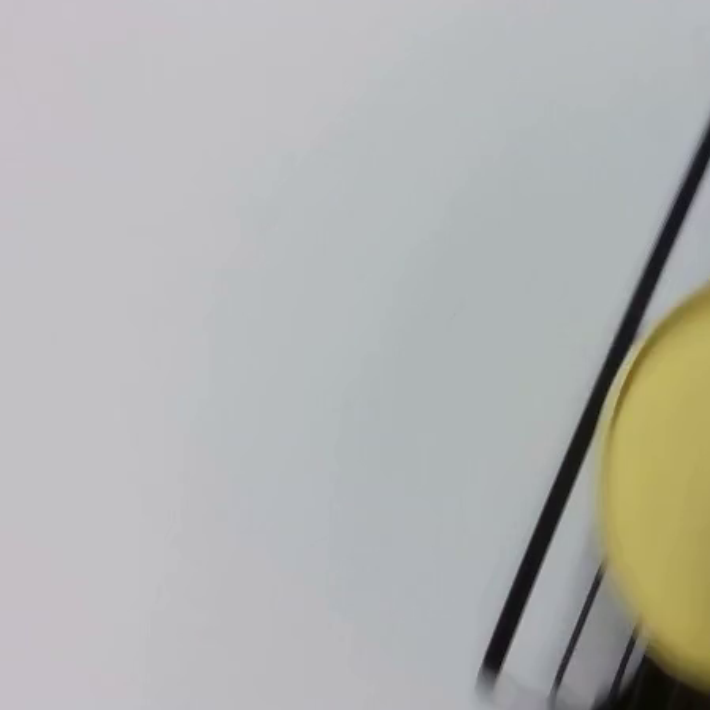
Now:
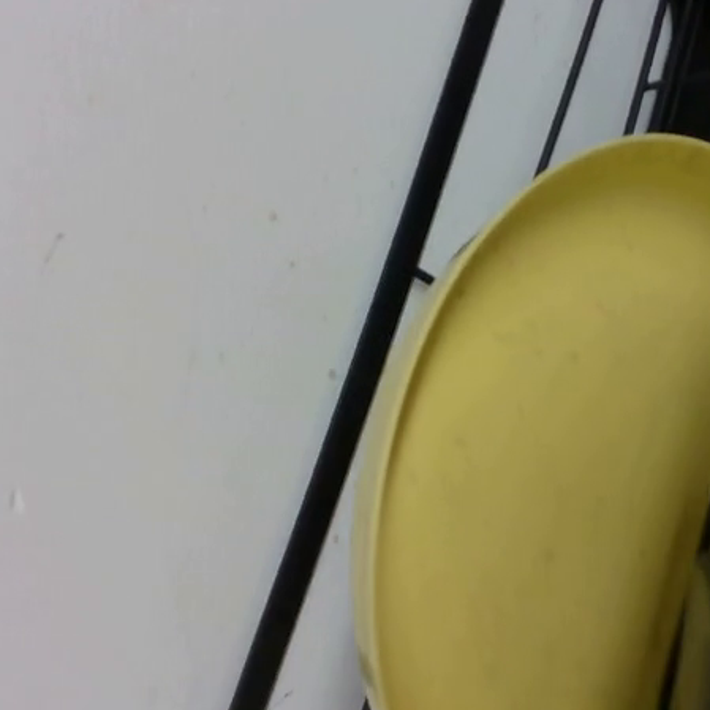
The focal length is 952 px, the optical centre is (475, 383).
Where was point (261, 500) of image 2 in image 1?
[552, 449]
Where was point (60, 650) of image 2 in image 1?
[455, 508]
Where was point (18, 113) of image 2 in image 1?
[461, 249]
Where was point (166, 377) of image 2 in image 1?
[512, 378]
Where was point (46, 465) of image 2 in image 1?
[457, 416]
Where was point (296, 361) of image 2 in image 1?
[576, 375]
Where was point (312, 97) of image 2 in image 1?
[596, 233]
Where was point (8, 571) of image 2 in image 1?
[437, 465]
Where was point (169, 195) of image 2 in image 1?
[522, 286]
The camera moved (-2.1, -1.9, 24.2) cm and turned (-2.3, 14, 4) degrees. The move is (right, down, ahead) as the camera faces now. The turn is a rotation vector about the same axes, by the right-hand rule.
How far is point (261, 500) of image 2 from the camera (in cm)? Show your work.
Same point in image 1: (552, 449)
Lens distortion: small
With the camera's turn undone = (552, 449) rotated by (2.3, -14, -4) degrees = (321, 414)
Parallax in y = 414 - 500 = -86 px
Pixels from centre = 414 - 383 = 31 px
Depth = (focal length · move down - pixels from centre · move ahead) / parallax = (952 · (-1.9) - 31 · 24.2) / (-86) = (-1808.8 - 750.2) / (-86) = -2559 / (-86) = 29.8 cm
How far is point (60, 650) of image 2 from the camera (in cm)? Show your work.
Same point in image 1: (455, 508)
Lens distortion: small
With the camera's turn undone = (455, 508) rotated by (2.3, -14, -4) degrees = (225, 482)
Parallax in y = 482 - 650 = -168 px
Pixels from centre = 482 - 383 = 99 px
Depth = (focal length · move down - pixels from centre · move ahead) / parallax = (952 · (-1.9) - 99 · 24.2) / (-168) = (-1808.8 - 2395.8) / (-168) = -4204.6 / (-168) = 25.0 cm
